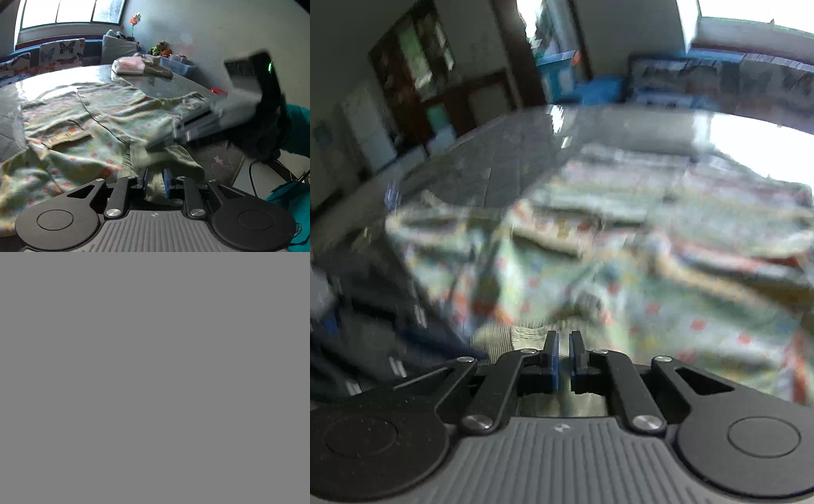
**How far does the spot at pixel (x=35, y=100) lie from the point of view of this shot? Use a full sentence.**
In this image, the depth of the spot at pixel (x=35, y=100) is roughly 0.276 meters.

**Compute the depth of the cardigan near (x=108, y=120) in camera coordinates. Use a full sentence.**
The distance from the camera to the cardigan near (x=108, y=120) is 0.267 meters.

**How far apart are the cardigan near (x=108, y=120) and the spot at pixel (x=67, y=40) in real space, point to point? Use a full sentence.**
The cardigan near (x=108, y=120) and the spot at pixel (x=67, y=40) sit about 1.779 meters from each other.

**Estimate the camera's range to the glossy desk near (x=57, y=81). Use a full sentence.**
By my estimate, the glossy desk near (x=57, y=81) is 0.382 meters from the camera.

